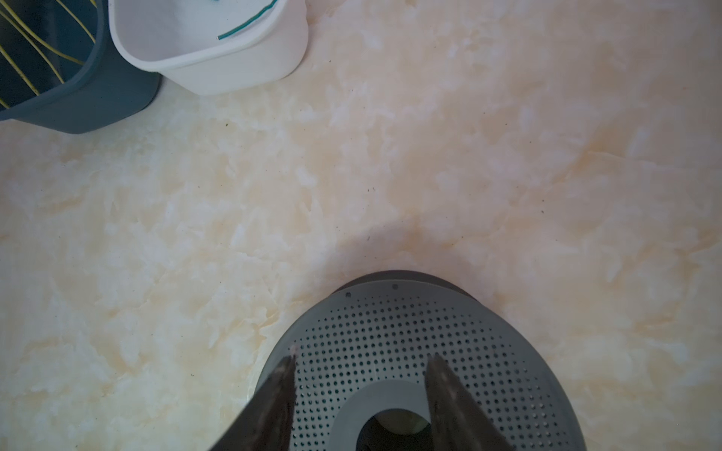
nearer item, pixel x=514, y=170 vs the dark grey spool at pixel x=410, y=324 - The dark grey spool at pixel x=410, y=324
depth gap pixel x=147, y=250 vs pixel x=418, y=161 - 4 cm
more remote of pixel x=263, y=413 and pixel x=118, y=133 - Pixel x=118, y=133
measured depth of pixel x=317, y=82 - 25 cm
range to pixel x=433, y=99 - 23 cm
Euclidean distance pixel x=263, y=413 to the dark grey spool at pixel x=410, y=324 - 10 cm
